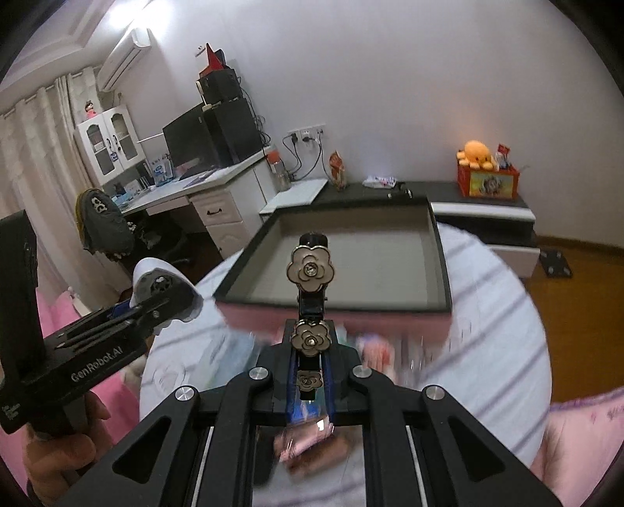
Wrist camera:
Measured from the camera, the box near (x=343, y=257) is 0.37 m away.
Along the camera's viewing axis, the bed near (x=495, y=288) is 0.24 m out.
From where the picture was taken, the surface at (x=382, y=184) is about 1.23 m away.
